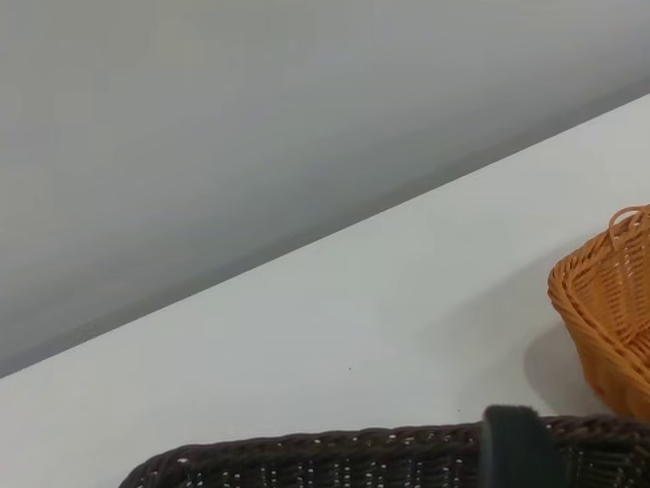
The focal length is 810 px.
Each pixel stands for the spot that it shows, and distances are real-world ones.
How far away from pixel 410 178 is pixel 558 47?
6.98 inches

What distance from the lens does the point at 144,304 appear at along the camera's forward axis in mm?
685

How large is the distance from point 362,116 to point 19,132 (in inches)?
10.39

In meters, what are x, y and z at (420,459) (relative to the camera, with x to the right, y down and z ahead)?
(0.051, 0.116, 0.434)

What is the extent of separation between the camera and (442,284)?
66.7 centimetres

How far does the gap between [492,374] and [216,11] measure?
1.037ft

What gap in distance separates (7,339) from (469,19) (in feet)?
1.430

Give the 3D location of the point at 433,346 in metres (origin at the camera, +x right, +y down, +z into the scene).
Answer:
(0.083, 0.078, 0.618)

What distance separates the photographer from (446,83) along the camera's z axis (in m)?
0.693

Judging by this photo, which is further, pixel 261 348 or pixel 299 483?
pixel 261 348

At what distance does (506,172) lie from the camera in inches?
30.30

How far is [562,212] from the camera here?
0.723 metres

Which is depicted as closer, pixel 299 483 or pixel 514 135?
pixel 299 483

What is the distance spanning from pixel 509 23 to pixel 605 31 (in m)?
0.139

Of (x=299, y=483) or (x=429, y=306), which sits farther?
(x=429, y=306)

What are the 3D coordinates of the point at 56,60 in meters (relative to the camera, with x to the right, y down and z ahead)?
(-0.156, -0.107, 0.494)

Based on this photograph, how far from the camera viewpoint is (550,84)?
780 mm

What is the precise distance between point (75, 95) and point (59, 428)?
23.5cm

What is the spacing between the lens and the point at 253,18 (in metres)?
0.545

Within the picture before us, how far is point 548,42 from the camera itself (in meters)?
0.734

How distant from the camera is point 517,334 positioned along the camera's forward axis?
622mm
